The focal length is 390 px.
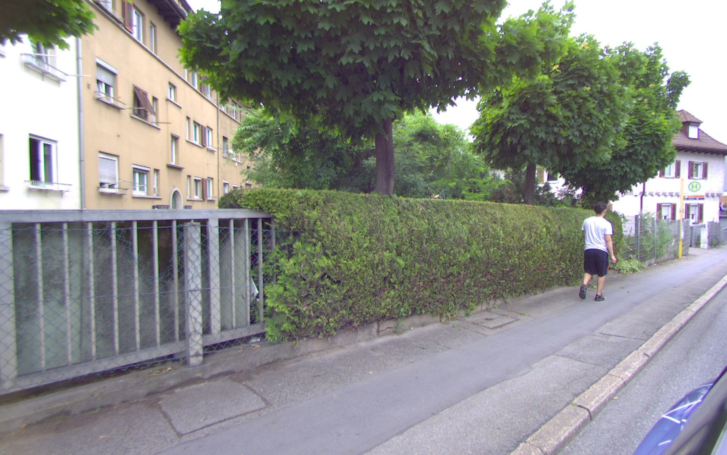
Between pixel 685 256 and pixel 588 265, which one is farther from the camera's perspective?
pixel 685 256

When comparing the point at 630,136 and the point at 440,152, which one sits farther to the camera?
the point at 440,152

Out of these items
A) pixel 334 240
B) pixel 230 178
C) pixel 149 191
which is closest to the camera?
pixel 334 240

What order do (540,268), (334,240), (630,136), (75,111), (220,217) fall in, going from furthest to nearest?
(75,111), (630,136), (540,268), (334,240), (220,217)

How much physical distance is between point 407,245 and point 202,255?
2.25 metres

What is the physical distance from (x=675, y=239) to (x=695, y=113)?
18.0m

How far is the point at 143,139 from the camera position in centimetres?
1573

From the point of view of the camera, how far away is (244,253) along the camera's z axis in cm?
362

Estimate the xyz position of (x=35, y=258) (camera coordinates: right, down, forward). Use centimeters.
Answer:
(-216, 19, 257)

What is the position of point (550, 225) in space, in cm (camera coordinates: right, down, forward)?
(342, -4, 723)

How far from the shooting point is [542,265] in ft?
23.3

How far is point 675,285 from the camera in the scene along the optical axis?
29.7ft

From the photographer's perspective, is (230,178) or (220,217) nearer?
(220,217)

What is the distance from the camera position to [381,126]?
181 inches

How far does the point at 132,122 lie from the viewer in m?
14.9

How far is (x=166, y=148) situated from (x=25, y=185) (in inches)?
265

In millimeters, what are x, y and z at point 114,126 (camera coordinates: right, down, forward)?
(-8705, -3391, 13621)

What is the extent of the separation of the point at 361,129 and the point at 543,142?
4.19m

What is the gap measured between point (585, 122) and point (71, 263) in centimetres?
753

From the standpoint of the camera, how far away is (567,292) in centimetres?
756

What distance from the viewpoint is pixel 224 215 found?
3.35m

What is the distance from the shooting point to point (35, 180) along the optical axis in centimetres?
1126

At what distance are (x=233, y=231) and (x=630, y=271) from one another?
11.6 m
